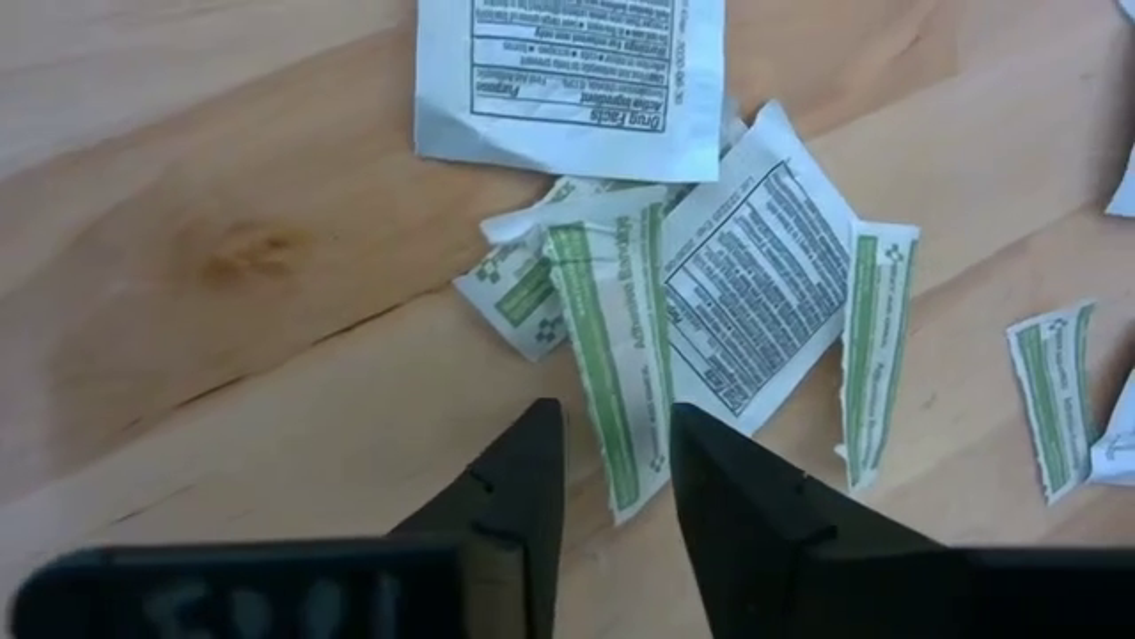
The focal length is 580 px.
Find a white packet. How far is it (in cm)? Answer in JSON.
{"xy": [570, 87], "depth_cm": 9.6}
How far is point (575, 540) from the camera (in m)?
0.117
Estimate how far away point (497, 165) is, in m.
0.096
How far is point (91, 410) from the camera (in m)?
0.086
